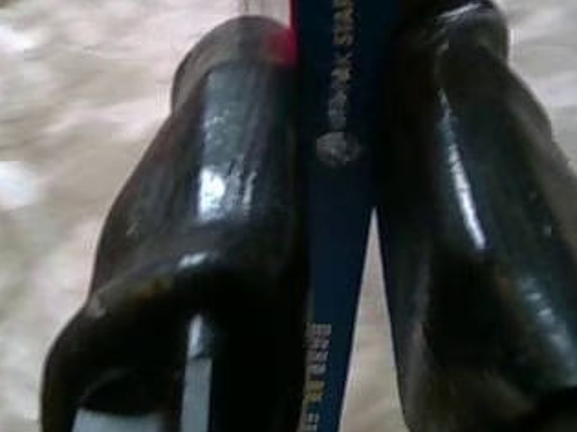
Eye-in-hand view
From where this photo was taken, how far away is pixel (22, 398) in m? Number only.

0.378

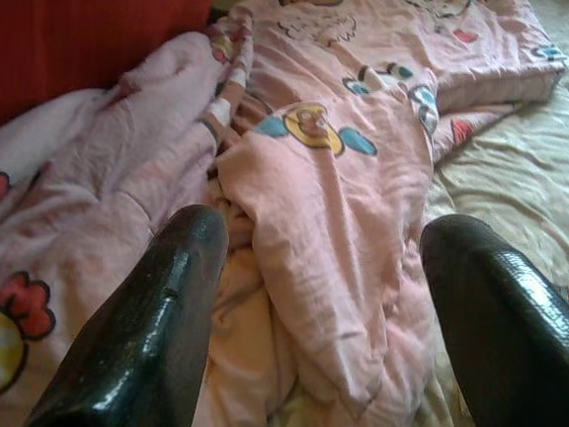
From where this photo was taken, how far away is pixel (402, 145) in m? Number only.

0.441

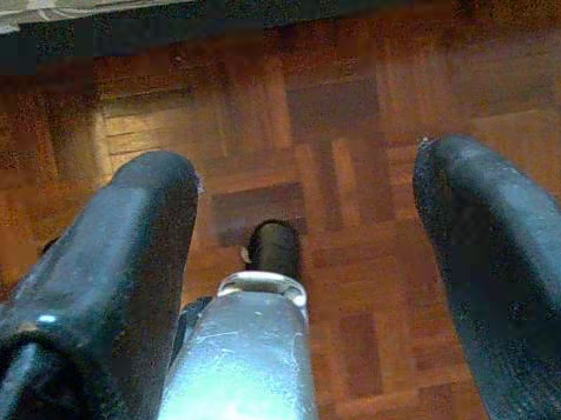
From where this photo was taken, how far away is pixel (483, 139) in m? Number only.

0.672

